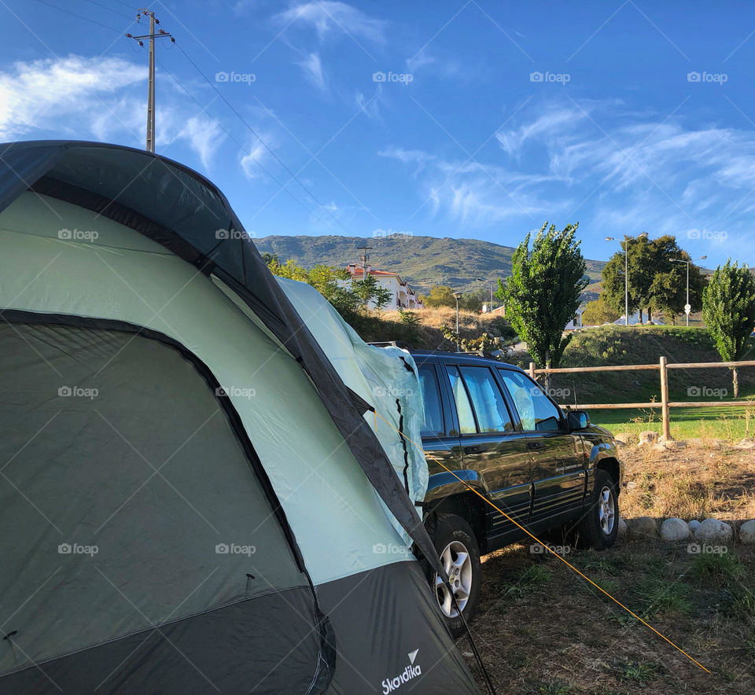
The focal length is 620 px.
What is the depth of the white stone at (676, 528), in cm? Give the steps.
Edge pixels: (660, 530), (689, 530)
Actual size ≈ 32.3 cm
Size in pixels = 689 - 660 = 29 px
Depth = focal length × actual size / size in pixels = 620 × 32.3 / 29 = 690.6 cm
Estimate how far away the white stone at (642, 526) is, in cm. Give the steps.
Edge pixels: (628, 527), (657, 527)
Actual size ≈ 33.3 cm
Size in pixels = 657 - 628 = 29 px
Depth = focal length × actual size / size in pixels = 620 × 33.3 / 29 = 711.9 cm
